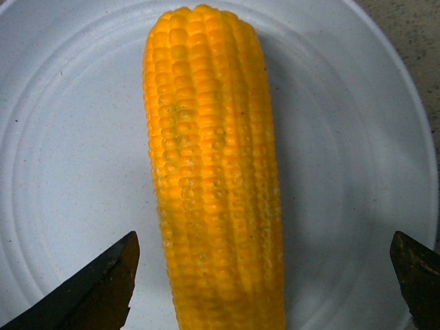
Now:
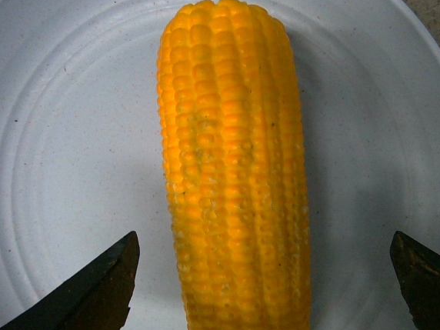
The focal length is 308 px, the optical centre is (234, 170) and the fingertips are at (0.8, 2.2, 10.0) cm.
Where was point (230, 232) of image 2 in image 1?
[206, 208]
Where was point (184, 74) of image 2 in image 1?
[164, 71]
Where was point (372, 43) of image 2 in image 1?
[336, 43]
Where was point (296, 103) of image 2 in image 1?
[266, 96]
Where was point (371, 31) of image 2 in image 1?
[335, 33]
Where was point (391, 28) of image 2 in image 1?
[351, 29]
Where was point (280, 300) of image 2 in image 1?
[252, 269]
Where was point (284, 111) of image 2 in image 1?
[253, 102]
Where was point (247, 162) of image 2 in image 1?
[220, 146]
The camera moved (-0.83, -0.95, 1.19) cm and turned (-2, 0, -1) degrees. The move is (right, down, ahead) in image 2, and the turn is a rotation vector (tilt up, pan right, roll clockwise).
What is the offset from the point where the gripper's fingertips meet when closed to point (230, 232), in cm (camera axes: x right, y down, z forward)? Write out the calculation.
Same point in image 1: (206, 208)
Lens distortion: small
With the camera's turn undone = (206, 208) rotated by (2, 0, 1) degrees = (206, 197)
Shift in y = 197 − 232 = -35 px
Pixels from centre = 197 − 170 = 27 px
Depth = (focal length × move down − pixels from centre × move ahead) / shift = (308 × (-0.95) − 27 × 1.19) / (-35) = (-292.6 − 32.13) / (-35) = -324.73 / (-35) = 9.3 cm
Right of the camera = (x − centre x) × depth / focal length = (230 − 234) × 9.3 / 308 = -0.1 cm
Down from the camera = (y − centre y) × depth / focal length = (232 − 170) × 9.3 / 308 = 1.9 cm
From the fingertips = (right, down, depth) − fingertips = (-0.1, 1.9, 9.3) − (0.8, 2.2, 10.0) = (-0.9, -0.3, -0.7) cm
Between the fingers? yes
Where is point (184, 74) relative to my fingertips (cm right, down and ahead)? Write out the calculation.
Same point in image 1: (164, 71)
Lens distortion: small
With the camera's turn undone = (164, 71) rotated by (2, 0, 1) degrees = (165, 58)
Shift in x = 165 − 184 = -19 px
Pixels from centre = 165 − 234 = -69 px
Depth = (focal length × move right − pixels from centre × move ahead) / shift = (308 × (-0.83) − (-69) × 1.19) / (-19) = (-255.64 − (-82.11)) / (-19) = -173.53 / (-19) = 9.1 cm
Right of the camera = (x − centre x) × depth / focal length = (184 − 234) × 9.1 / 308 = -1.5 cm
Down from the camera = (y − centre y) × depth / focal length = (74 − 170) × 9.1 / 308 = -2.8 cm
From the fingertips = (right, down, depth) − fingertips = (-1.5, -2.8, 9.1) − (0.8, 2.2, 10.0) = (-2.3, -5.0, -0.9) cm
Between the fingers? no
